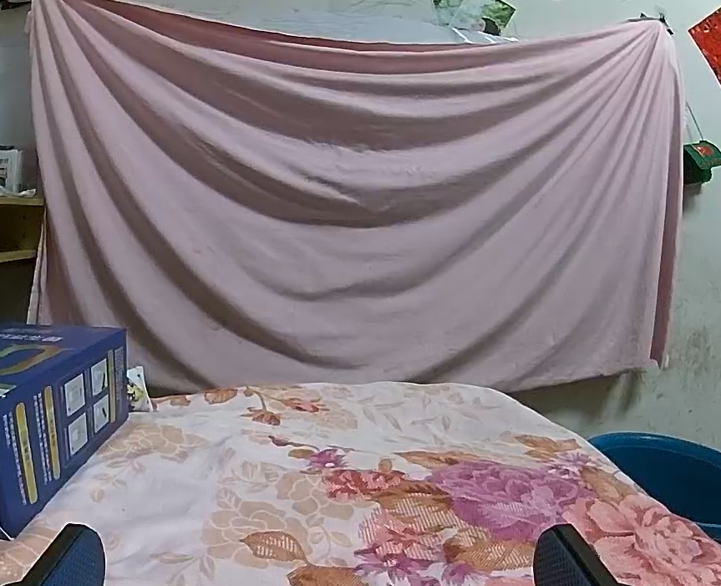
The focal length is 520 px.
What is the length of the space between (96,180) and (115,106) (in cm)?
20.6

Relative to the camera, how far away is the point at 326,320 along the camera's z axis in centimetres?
128.1

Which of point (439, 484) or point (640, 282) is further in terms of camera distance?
point (640, 282)

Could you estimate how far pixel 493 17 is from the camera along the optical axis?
1.32 m

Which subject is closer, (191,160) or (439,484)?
(439,484)

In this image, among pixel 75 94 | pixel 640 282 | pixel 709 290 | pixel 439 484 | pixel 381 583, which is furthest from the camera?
pixel 709 290

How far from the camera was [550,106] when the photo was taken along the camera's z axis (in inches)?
52.15

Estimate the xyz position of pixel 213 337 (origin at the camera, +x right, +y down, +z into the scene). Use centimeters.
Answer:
(-36.1, 10.4, 122.8)

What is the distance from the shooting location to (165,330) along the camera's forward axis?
119.1 cm

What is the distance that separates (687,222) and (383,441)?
1525 mm

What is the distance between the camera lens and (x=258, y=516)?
0.837ft

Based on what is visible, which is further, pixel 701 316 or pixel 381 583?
pixel 701 316

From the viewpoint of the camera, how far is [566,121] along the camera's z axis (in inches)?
52.39

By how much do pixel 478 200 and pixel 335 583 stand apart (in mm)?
1232

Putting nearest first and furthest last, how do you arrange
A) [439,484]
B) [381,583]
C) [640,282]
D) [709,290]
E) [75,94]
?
[381,583]
[439,484]
[75,94]
[640,282]
[709,290]

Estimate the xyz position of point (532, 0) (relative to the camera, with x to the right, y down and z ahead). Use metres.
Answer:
(0.534, -0.912, 1.328)

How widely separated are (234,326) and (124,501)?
1.00 m

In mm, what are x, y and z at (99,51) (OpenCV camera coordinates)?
(-665, -679, 1138)

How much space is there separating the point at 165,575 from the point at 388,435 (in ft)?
0.94

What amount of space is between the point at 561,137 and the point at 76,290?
135.2 cm

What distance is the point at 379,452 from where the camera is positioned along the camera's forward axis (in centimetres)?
36.6

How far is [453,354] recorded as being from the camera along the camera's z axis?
1.31 m

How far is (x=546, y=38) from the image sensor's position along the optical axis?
1308mm
